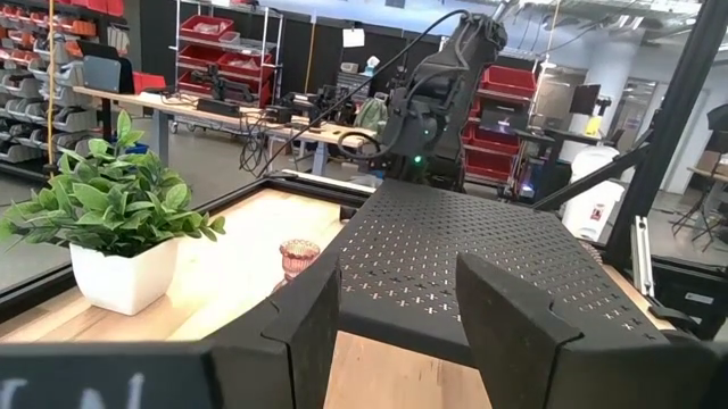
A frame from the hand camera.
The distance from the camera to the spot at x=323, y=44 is 4704mm.
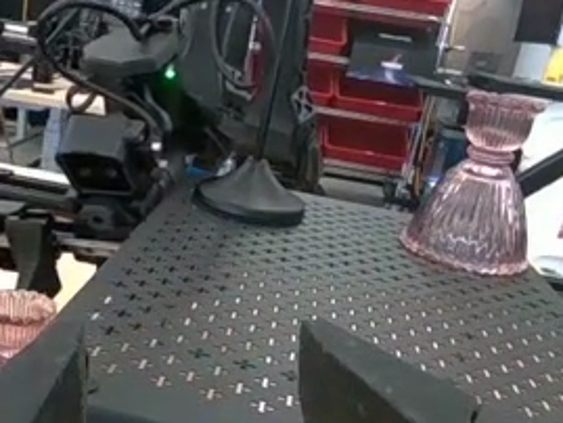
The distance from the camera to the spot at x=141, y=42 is 462mm.
